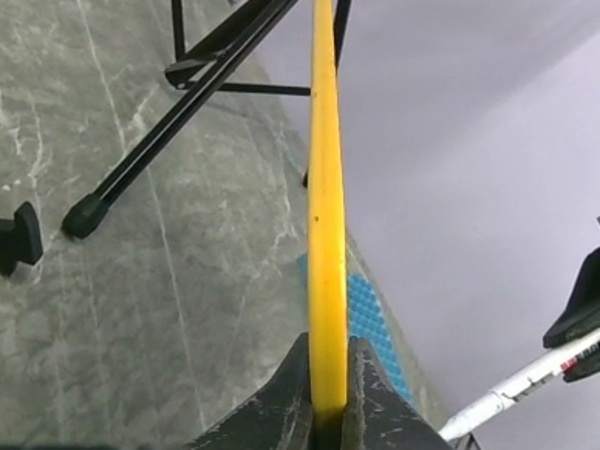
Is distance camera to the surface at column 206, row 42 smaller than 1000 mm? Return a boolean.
true
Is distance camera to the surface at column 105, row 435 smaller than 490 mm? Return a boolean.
true
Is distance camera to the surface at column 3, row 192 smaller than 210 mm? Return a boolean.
false
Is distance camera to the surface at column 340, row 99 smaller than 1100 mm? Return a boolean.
true
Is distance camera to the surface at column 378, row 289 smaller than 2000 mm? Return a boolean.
true
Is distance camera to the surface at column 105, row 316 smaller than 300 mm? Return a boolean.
false
